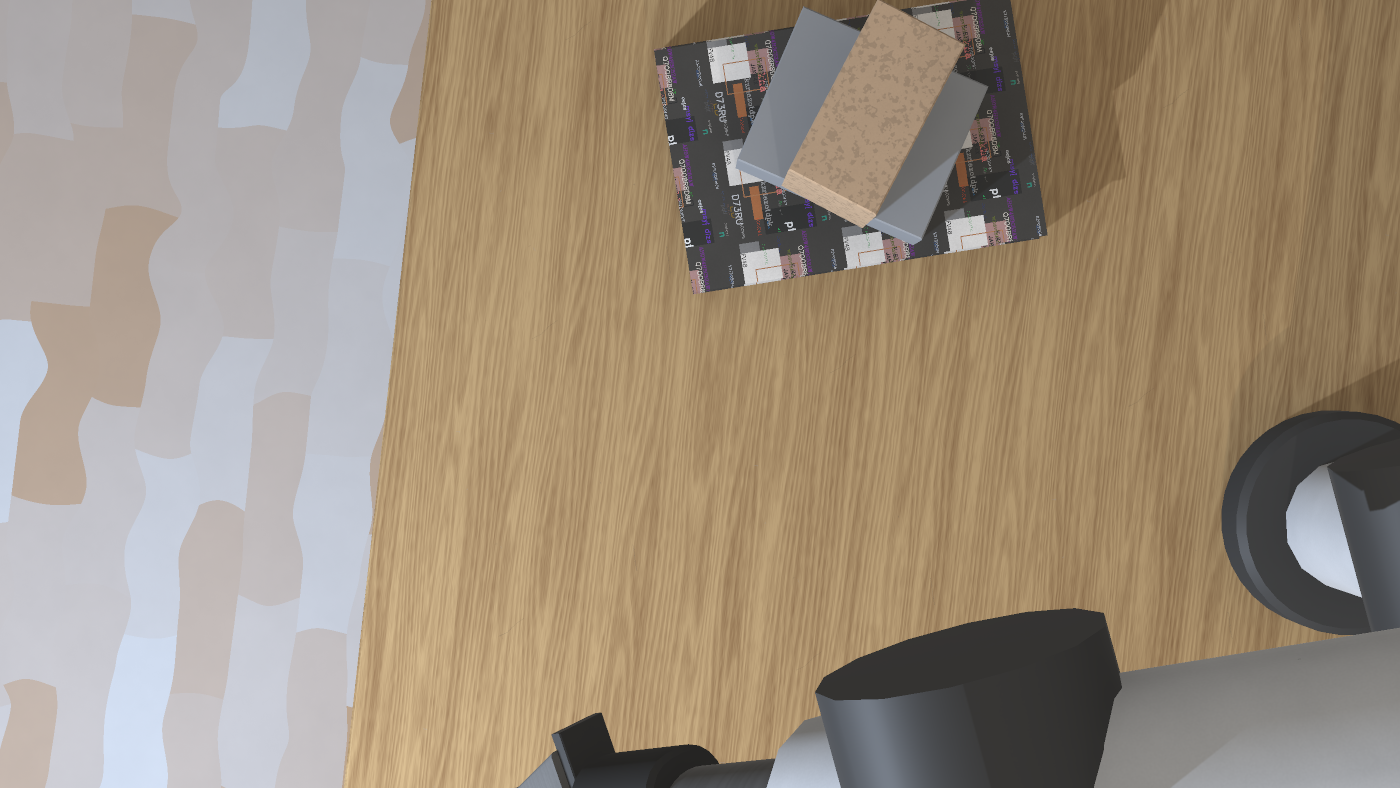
am i right that the box at x=873, y=114 is further from camera than the spot at x=472, y=295
no

depth of the spot at x=19, y=315
about 1654 mm

I need to know: is the spot at x=832, y=58 over 500 mm from the camera?
yes

For this image, determine the depth of the spot at x=114, y=494.
about 1656 mm

